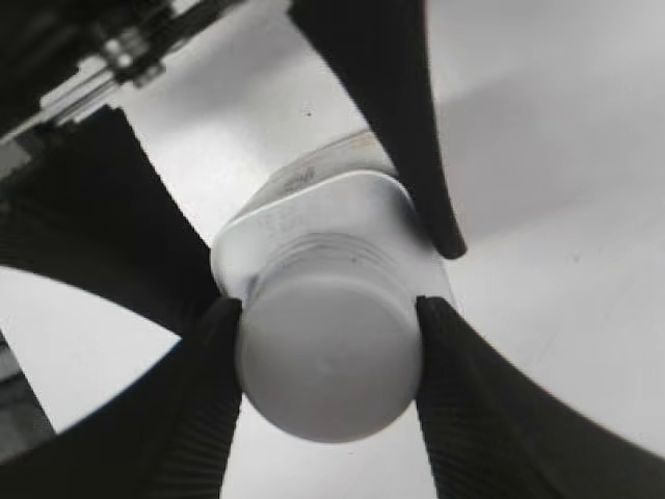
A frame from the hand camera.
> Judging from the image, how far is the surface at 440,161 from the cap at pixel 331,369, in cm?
4.9 centimetres
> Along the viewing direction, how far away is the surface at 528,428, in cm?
6.9 centimetres
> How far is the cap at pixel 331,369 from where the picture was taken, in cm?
10.1 centimetres
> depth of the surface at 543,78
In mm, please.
199 millimetres
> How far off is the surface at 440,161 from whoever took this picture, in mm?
110 millimetres
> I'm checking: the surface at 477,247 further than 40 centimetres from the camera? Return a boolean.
False
